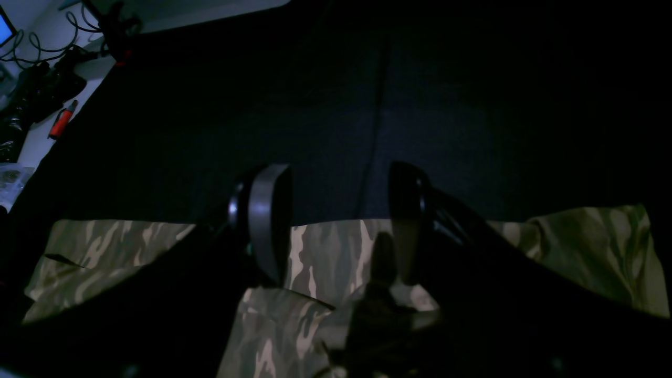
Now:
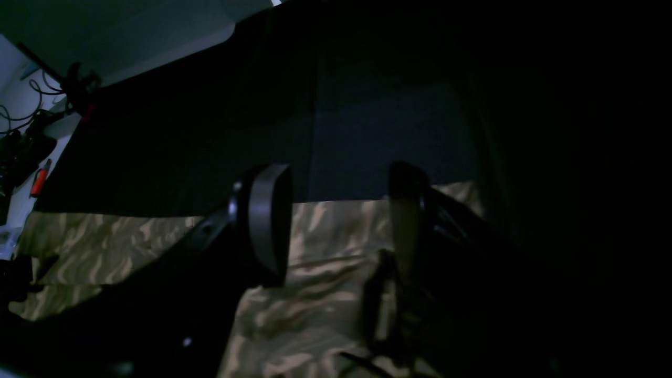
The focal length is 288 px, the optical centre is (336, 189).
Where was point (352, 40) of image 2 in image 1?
[436, 31]
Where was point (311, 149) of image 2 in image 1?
[373, 153]
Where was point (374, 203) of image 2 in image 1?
hidden
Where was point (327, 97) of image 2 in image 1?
[399, 94]
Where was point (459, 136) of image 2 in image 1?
[566, 177]
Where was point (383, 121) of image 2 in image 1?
[467, 137]
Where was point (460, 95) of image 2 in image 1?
[571, 125]
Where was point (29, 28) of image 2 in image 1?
out of view
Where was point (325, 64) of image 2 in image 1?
[401, 54]
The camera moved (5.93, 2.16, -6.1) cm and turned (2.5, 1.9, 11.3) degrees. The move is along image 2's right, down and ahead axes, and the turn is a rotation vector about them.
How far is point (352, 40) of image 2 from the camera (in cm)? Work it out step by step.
Same point in image 1: (436, 31)
Lens distortion: small
Without the rotation = (436, 31) rotated by (-2.5, -1.9, -11.3) degrees = (393, 33)
Shift in x = 393 - 352 = 41 px
Pixels from centre = 393 - 336 = 57 px
Depth = (focal length × move right - pixels from centre × move ahead) / shift = (288 × 5.93 - 57 × (-6.1)) / 41 = (1707.84 - (-347.7)) / 41 = 2055.54 / 41 = 50.1 cm
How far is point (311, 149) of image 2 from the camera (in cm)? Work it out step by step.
Same point in image 1: (373, 153)
Lens distortion: small
Without the rotation = (373, 153) rotated by (-2.5, -1.9, -11.3) degrees = (357, 160)
Shift in x = 357 - 311 = 46 px
Pixels from centre = 357 - 336 = 21 px
Depth = (focal length × move right - pixels from centre × move ahead) / shift = (288 × 5.93 - 21 × (-6.1)) / 46 = (1707.84 - (-128.1)) / 46 = 1835.94 / 46 = 39.9 cm
